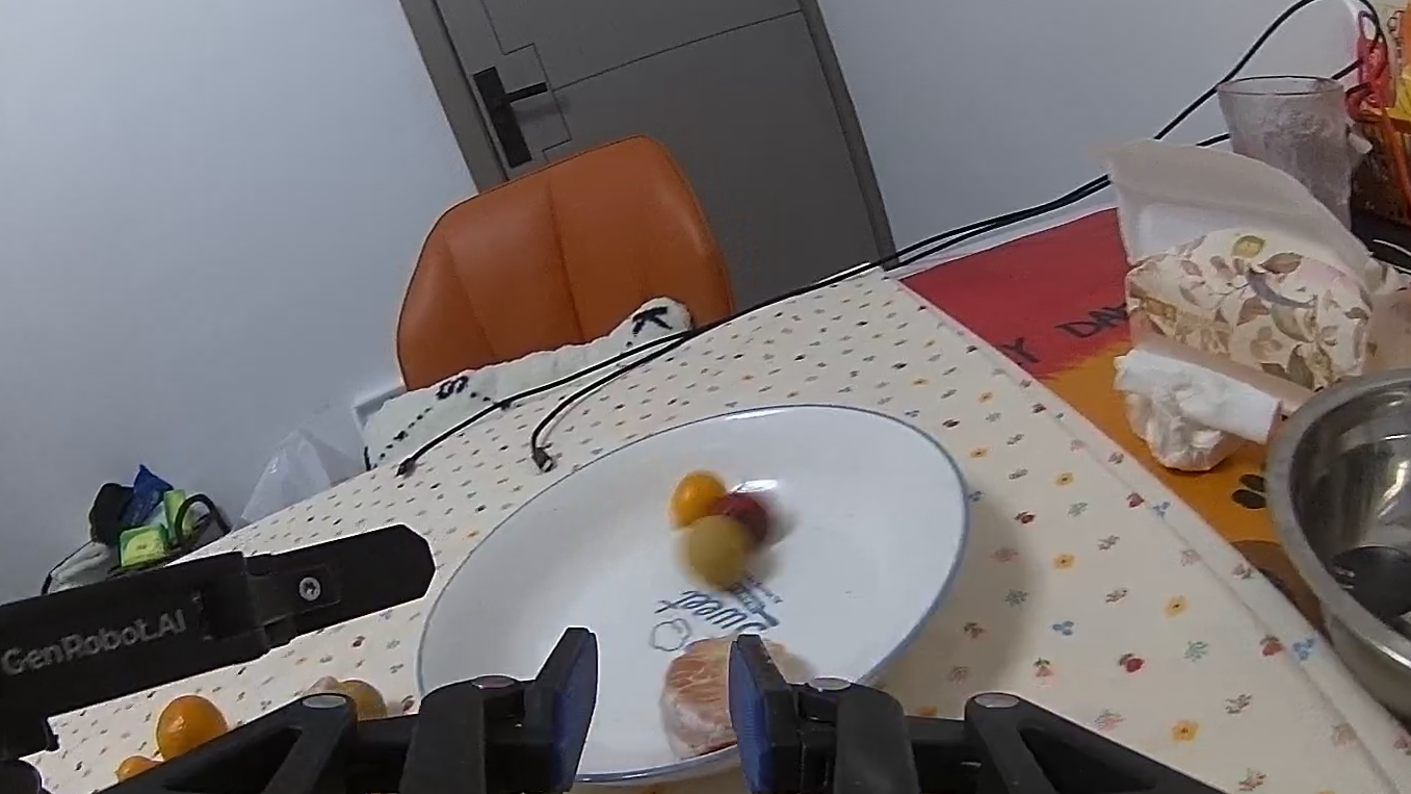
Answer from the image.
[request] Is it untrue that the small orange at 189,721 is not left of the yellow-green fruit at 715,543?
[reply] yes
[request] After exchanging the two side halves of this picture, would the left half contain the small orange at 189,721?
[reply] no
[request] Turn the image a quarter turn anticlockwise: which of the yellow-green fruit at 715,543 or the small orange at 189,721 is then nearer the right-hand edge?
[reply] the small orange
